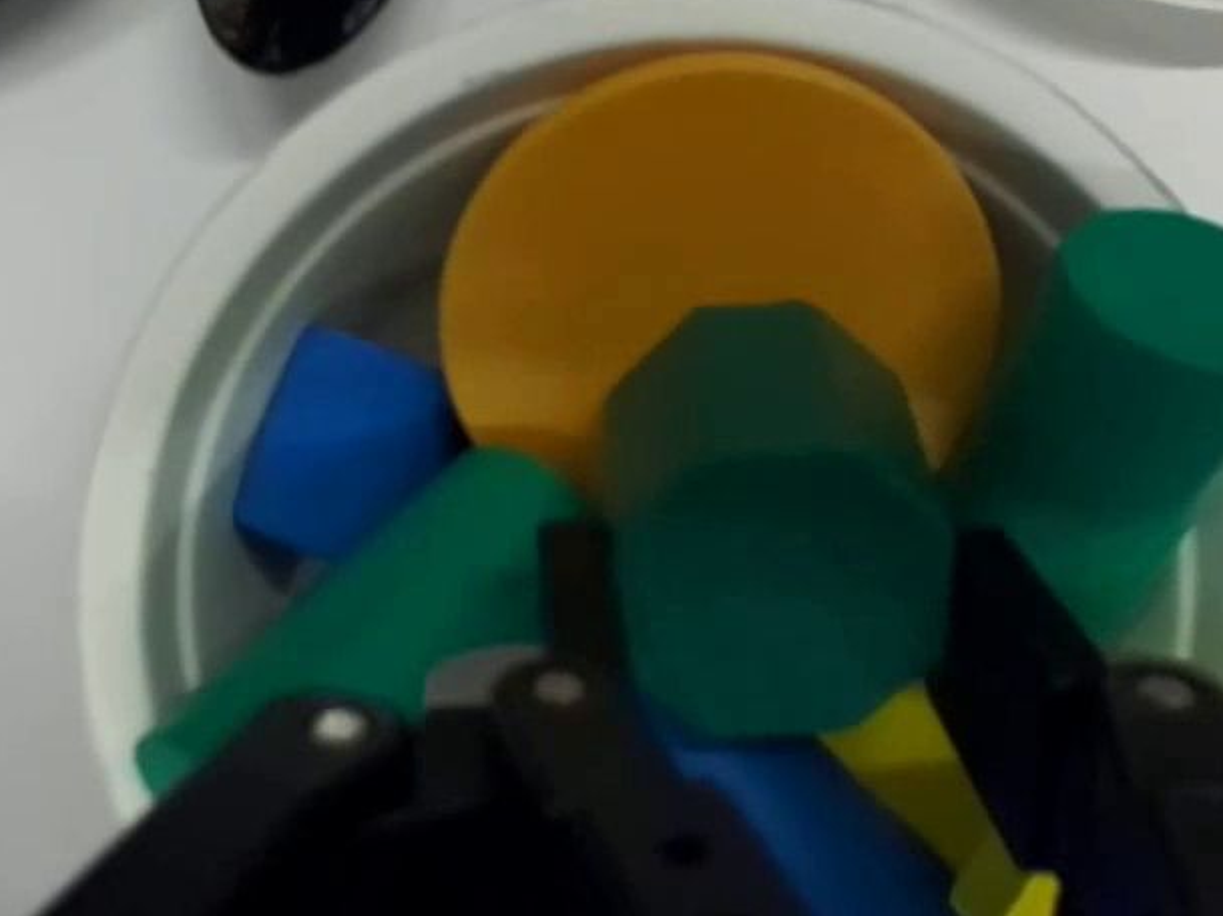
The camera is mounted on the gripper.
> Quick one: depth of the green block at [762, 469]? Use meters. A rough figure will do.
The camera is 0.15 m from the green block at [762, 469].
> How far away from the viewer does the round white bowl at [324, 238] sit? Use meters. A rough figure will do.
Roughly 0.19 m.
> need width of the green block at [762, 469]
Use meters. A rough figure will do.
It's about 0.03 m across.
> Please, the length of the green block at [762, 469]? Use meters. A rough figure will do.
That's around 0.05 m.
